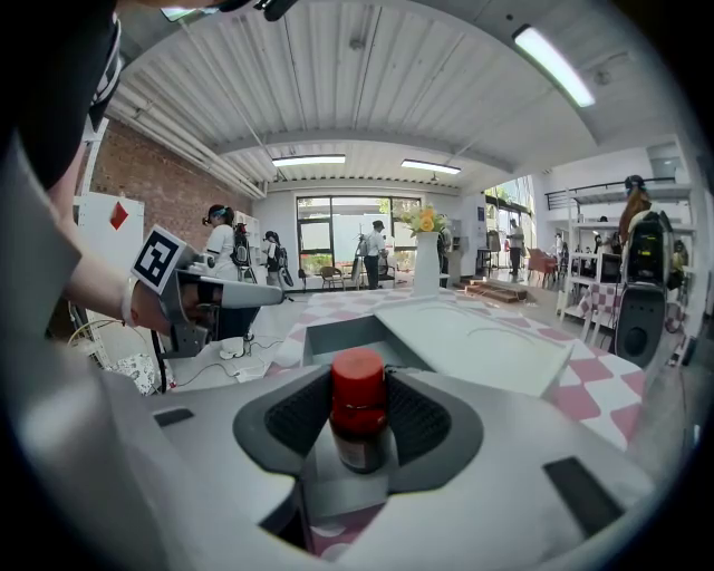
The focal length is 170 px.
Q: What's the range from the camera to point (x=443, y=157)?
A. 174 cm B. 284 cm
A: B.
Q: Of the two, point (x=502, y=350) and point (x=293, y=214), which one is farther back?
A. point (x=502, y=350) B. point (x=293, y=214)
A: B.
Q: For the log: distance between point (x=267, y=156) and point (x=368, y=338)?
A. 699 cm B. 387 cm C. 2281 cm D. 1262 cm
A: B.
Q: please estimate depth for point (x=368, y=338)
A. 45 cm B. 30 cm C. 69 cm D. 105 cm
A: B.
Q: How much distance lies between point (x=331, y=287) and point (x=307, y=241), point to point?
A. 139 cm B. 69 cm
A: A.
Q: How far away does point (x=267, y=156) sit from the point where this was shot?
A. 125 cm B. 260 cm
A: B.
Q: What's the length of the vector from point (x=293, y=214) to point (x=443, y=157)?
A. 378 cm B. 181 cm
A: A.
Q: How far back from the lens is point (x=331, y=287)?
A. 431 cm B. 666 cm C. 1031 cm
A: A.
